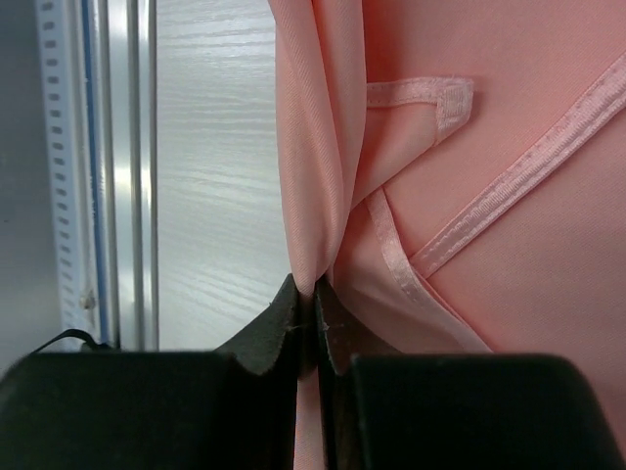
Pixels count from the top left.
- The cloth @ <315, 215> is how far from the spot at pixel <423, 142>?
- It comes to 1.6 in.
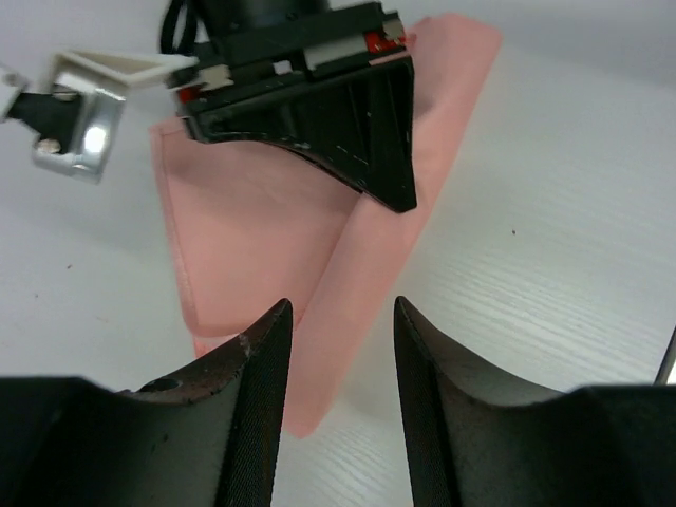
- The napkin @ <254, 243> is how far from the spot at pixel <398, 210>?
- It comes to 3.7 in.
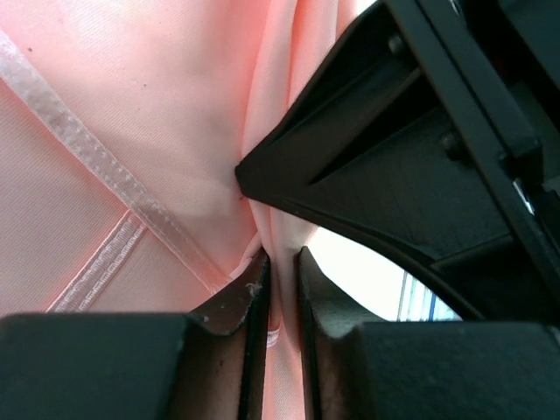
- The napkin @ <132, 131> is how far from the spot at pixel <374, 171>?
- It comes to 2.9 in.
